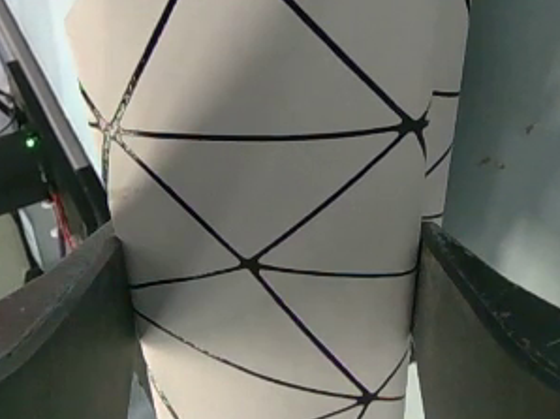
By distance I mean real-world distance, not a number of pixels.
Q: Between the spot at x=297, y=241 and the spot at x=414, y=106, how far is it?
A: About 3.0 cm.
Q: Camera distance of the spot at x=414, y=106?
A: About 11.4 cm.
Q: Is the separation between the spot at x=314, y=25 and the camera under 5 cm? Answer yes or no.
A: No.
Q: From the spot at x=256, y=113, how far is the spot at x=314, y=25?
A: About 1.6 cm.
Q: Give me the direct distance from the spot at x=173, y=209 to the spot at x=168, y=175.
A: About 0.6 cm.
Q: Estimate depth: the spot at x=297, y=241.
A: About 12.4 cm.
